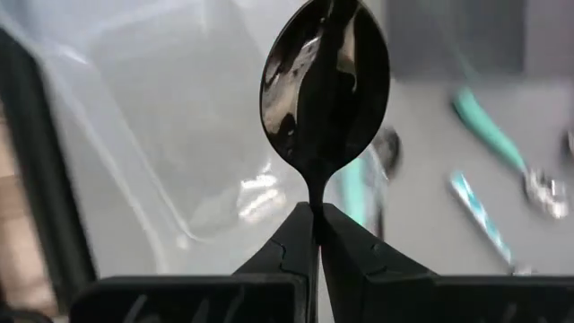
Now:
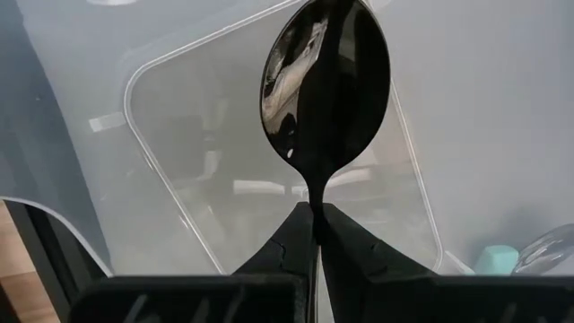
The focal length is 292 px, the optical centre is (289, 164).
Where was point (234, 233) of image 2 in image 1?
[164, 143]
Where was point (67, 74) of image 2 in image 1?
[54, 28]
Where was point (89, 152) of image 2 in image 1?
[63, 79]
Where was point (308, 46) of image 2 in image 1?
moved
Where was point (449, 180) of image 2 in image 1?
hidden
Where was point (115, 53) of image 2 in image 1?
[87, 18]
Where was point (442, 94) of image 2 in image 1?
hidden
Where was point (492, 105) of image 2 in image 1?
hidden
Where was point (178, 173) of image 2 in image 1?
[125, 97]
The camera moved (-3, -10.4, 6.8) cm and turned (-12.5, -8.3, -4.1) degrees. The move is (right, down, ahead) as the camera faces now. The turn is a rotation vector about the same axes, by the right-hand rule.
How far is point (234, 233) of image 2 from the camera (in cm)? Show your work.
Match in image 1: (164, 143)
Lens distortion: small
Corrected for the turn = (164, 143) rotated by (12.5, 8.3, 4.1) degrees = (211, 72)
Shift in y = 72 - 233 = -161 px
Pixels from centre = 72 - 164 = -92 px
Depth = (focal length · move down - pixels from centre · move ahead) / shift = (292 · (-10.4) - (-92) · 6.8) / (-161) = (-3036.8 - (-625.6)) / (-161) = -2411.2 / (-161) = 15.0 cm
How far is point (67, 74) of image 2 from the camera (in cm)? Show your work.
Match in image 1: (54, 28)
Lens distortion: small
Corrected for the turn = (54, 28) rotated by (12.5, 8.3, 4.1) degrees = (103, -56)
Shift in y = -56 - 74 = -130 px
Pixels from centre = -56 - 164 = -220 px
Depth = (focal length · move down - pixels from centre · move ahead) / shift = (292 · (-10.4) - (-220) · 6.8) / (-130) = (-3036.8 - (-1496)) / (-130) = -1540.8 / (-130) = 11.9 cm
